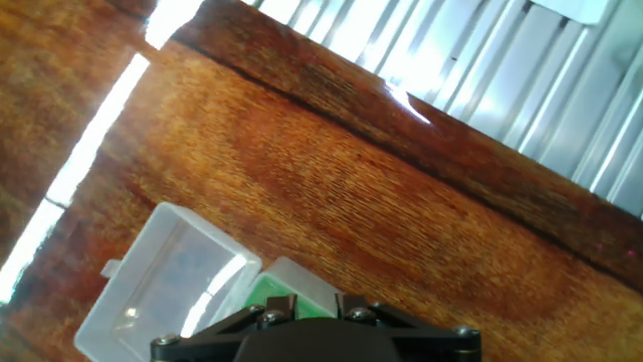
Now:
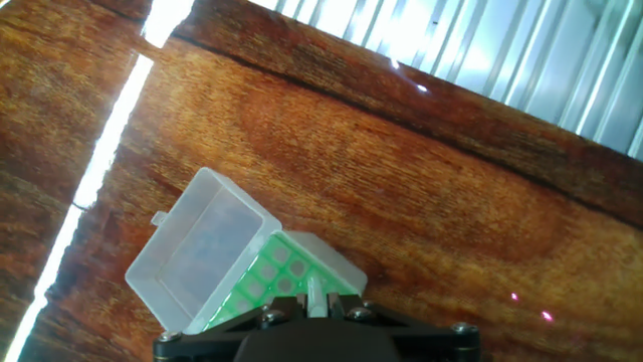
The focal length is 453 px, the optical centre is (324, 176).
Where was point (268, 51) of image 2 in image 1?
[274, 67]
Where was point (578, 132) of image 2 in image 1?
[591, 189]
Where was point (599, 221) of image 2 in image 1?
[605, 287]
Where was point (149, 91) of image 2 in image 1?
[139, 94]
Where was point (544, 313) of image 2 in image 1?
out of view
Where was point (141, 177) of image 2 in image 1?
[117, 187]
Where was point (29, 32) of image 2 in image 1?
[17, 15]
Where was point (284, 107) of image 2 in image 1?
[284, 128]
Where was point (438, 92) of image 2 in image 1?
[449, 130]
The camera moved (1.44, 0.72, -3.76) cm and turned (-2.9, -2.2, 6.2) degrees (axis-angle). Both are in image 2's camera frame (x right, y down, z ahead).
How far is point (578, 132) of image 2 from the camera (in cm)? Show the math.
In image 1: (591, 189)
Lens distortion: small
Corrected for the turn = (591, 189) rotated by (2.9, 2.2, -6.2) degrees = (614, 136)
Disparity in x = 614 - 578 = 36 px
Pixels from centre = 614 - 324 = 290 px
Depth = (focal length * move right - pixels from centre * move ahead) / disparity = (453 * 1.44 - 290 * (-3.76)) / 36 = (652.32 - (-1090.4)) / 36 = 1742.72 / 36 = 48.4 cm
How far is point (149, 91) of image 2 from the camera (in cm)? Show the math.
In image 1: (139, 94)
Lens distortion: small
Corrected for the turn = (139, 94) rotated by (2.9, 2.2, -6.2) degrees = (148, 91)
Disparity in x = 148 - 149 = -1 px, too small to triangulate
Depth by eye ~ 49.6 cm
